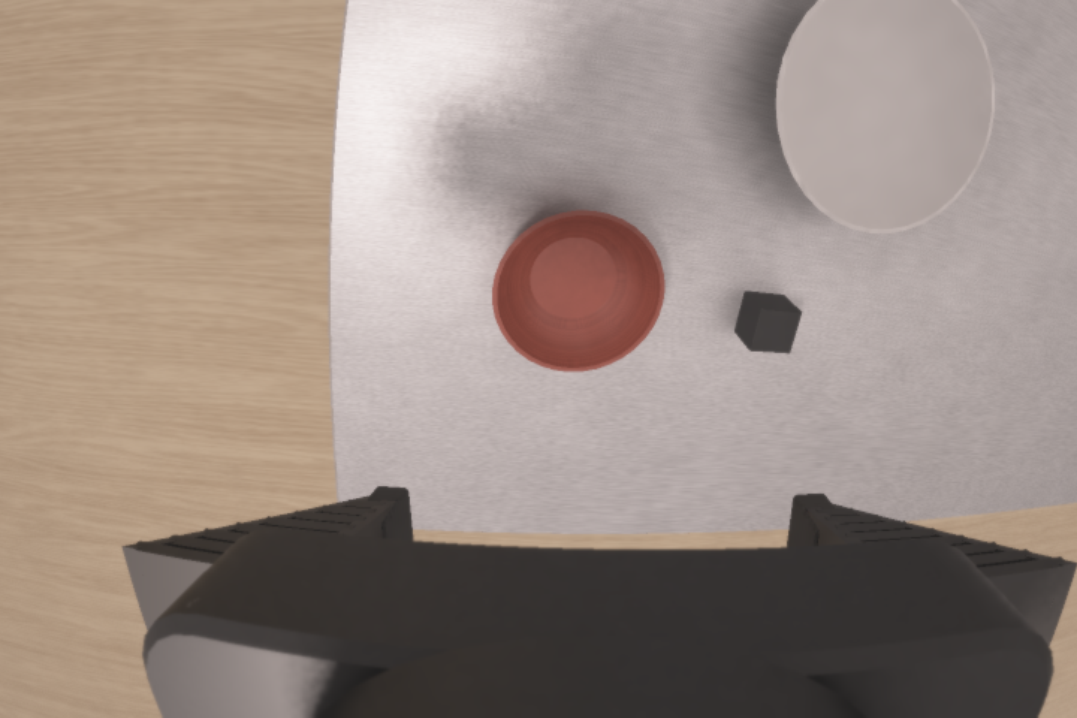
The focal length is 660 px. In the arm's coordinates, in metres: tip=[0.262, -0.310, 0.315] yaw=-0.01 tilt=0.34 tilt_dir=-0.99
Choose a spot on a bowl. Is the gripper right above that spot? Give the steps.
Bowl: at (578, 290)
Where the gripper would land: (516, 203)
Gap right in the picture ≈ 0.038 m
Gap up in the picture ≈ -0.059 m
Picture right, in the arm's axes = (cos(yaw), sin(yaw)) = (cos(-0.01), sin(-0.01)) = (1.000, -0.010)
Picture up, in the arm's axes = (-sin(yaw), cos(yaw)) = (0.010, 1.000)
Move = gap right × picture right + gap up × picture up = 0.038 × (1.000, -0.010) + (-0.059) × (0.010, 1.000) = (0.037, -0.059) m
New position = tip + move = (0.262, -0.310) + (0.037, -0.059) = (0.299, -0.369) m
Distance to move = √(0.037² + (-0.059)²) = 0.070 m
Lined up (within 0.02 m)? 0.070 ≥ 0.02, so no
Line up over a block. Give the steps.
Block: at (768, 322)
Where the gripper would land: (516, 203)
Gap right in the picture ≈ 0.160 m
Gap up in the picture ≈ -0.076 m
Picture right, in the arm's axes = (cos(yaw), sin(yaw)) = (cos(-0.01), sin(-0.01)) = (1.000, -0.010)
Picture up, in the arm's axes = (-sin(yaw), cos(yaw)) = (0.010, 1.000)
Move = gap right × picture right + gap up × picture up = 0.160 × (1.000, -0.010) + (-0.076) × (0.010, 1.000) = (0.159, -0.078) m
New position = tip + move = (0.262, -0.310) + (0.159, -0.078) = (0.421, -0.388) m
Distance to move = √(0.159² + (-0.078)²) = 0.177 m
Lined up already (within 0.02 m)? 0.177 ≥ 0.02, so no
